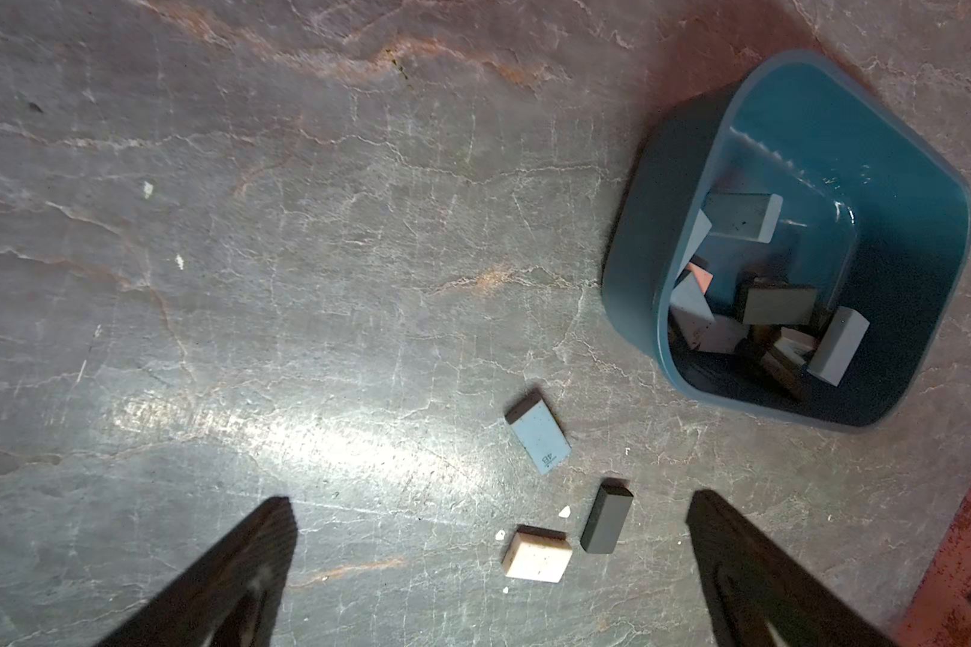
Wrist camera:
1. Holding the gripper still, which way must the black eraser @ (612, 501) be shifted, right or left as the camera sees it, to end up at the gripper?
left
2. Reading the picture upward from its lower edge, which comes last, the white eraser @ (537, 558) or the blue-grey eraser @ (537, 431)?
the blue-grey eraser
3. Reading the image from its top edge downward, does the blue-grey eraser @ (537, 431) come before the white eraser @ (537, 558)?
yes
